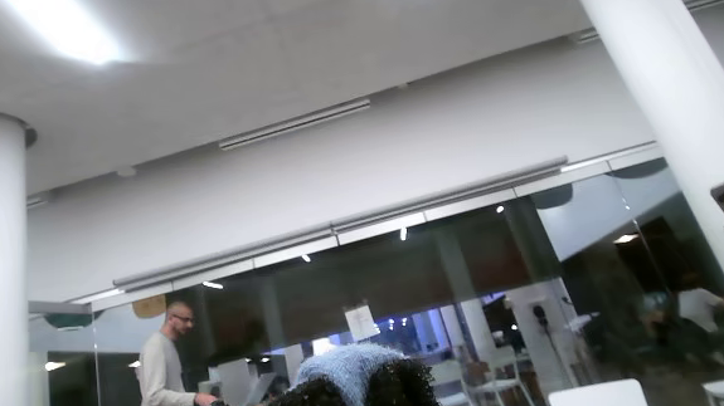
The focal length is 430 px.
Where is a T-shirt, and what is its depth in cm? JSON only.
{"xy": [696, 303], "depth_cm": 275.2}
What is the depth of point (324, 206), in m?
2.718
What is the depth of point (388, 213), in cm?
270.8
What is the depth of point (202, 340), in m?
2.941
